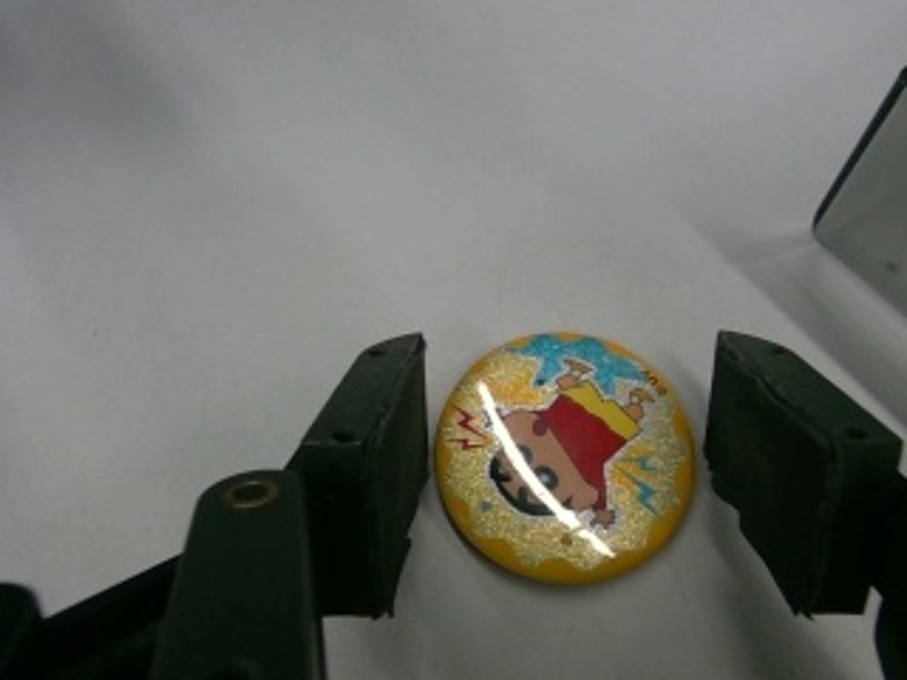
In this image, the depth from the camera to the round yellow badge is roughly 10 cm.
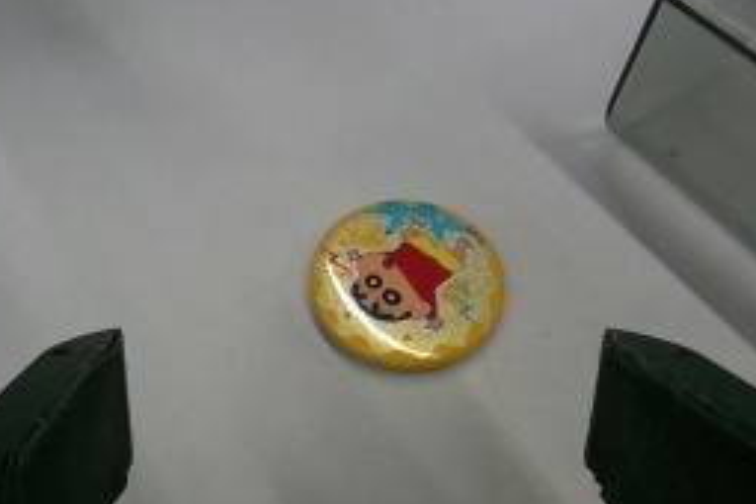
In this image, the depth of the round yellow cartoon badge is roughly 15 cm.
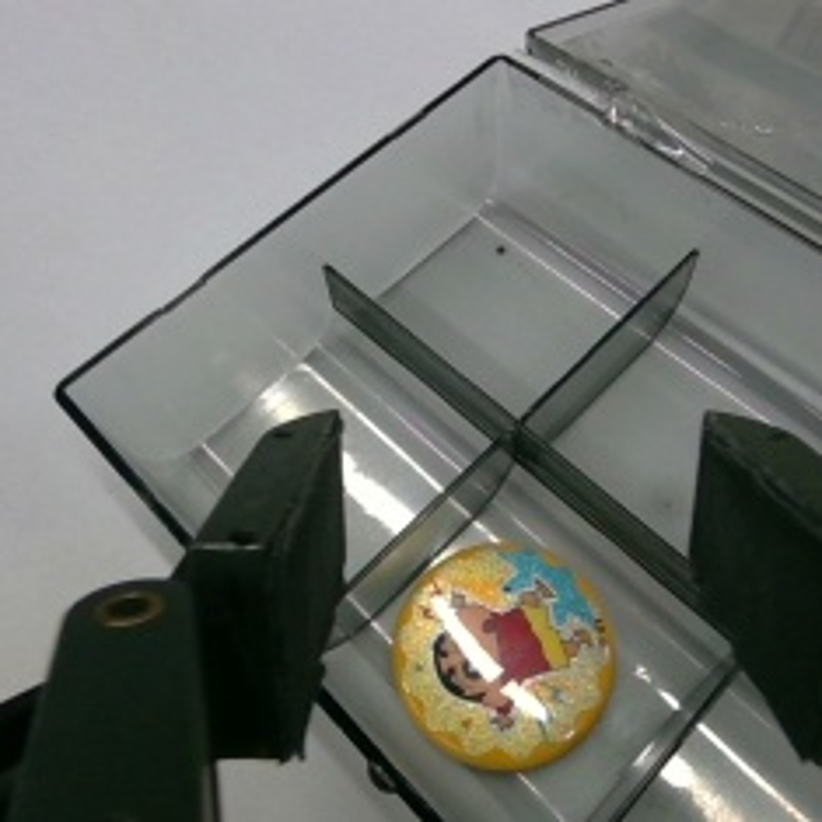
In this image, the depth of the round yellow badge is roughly 15 cm.
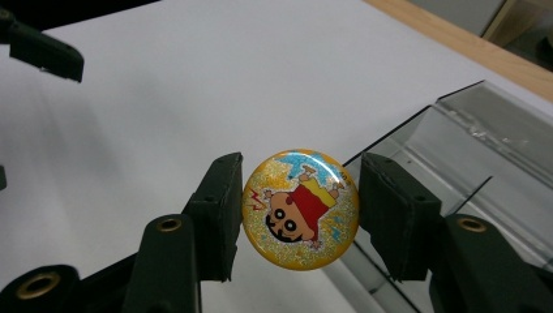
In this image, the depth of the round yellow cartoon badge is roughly 9 cm.
